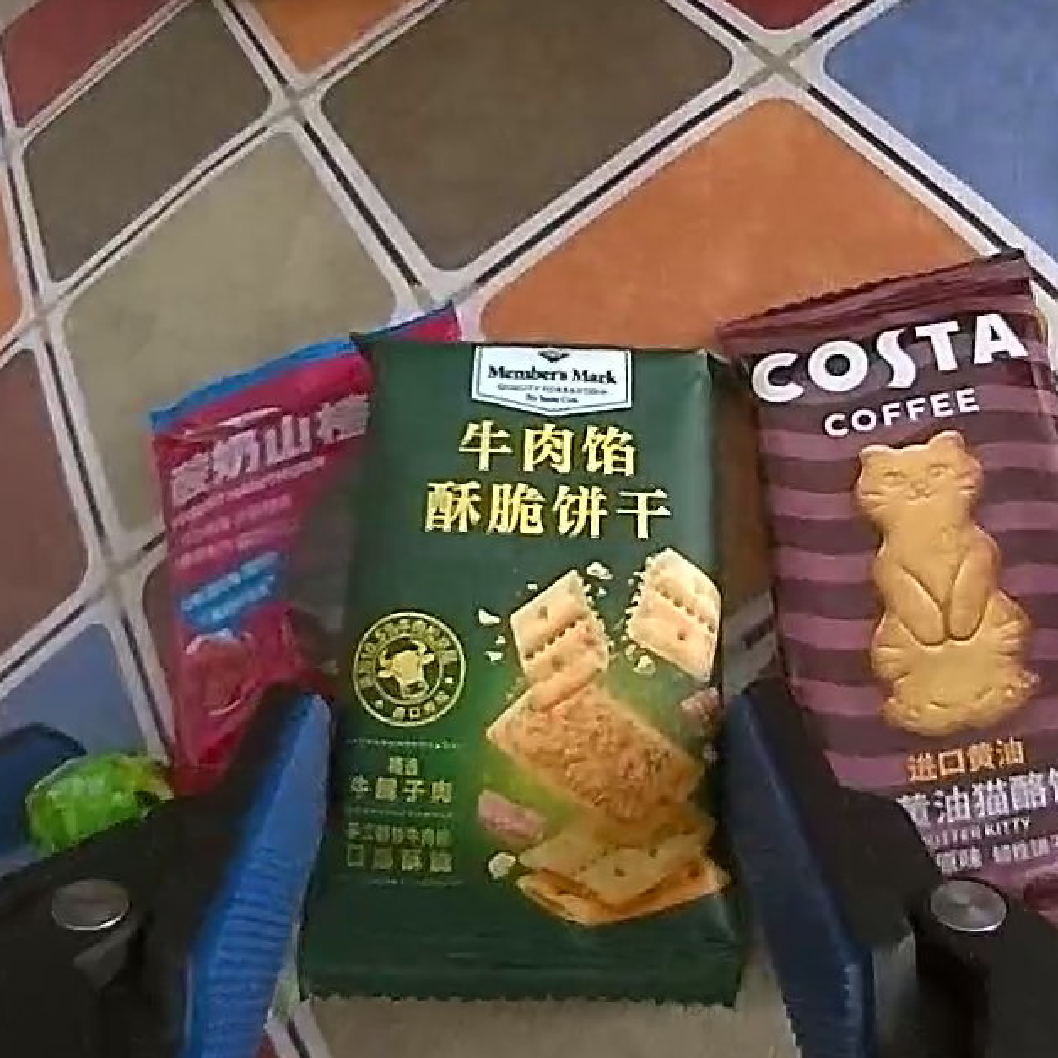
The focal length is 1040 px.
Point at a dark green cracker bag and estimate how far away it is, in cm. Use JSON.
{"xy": [525, 753], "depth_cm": 11.0}
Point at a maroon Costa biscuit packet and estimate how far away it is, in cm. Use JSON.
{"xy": [955, 677], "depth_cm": 10.9}
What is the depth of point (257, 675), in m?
0.134
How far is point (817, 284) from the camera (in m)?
0.148
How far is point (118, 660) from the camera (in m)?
0.163
